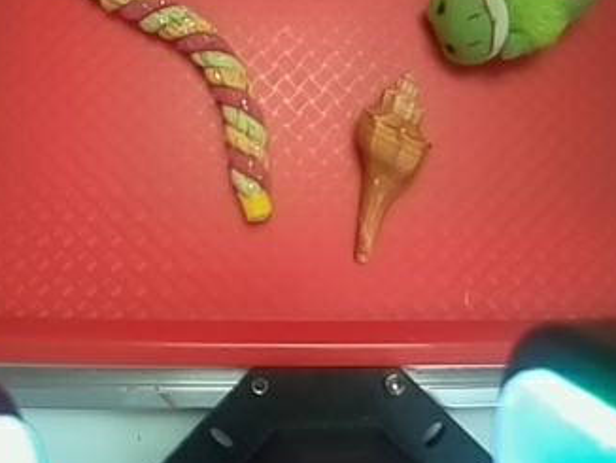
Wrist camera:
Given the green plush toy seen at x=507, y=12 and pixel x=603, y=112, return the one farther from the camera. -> pixel x=603, y=112
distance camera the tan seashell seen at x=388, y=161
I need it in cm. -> 28.2
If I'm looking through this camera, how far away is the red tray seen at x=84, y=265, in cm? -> 28.3
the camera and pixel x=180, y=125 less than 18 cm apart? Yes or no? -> no
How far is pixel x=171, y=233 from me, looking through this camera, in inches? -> 11.3
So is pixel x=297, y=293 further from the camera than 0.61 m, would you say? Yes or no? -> no
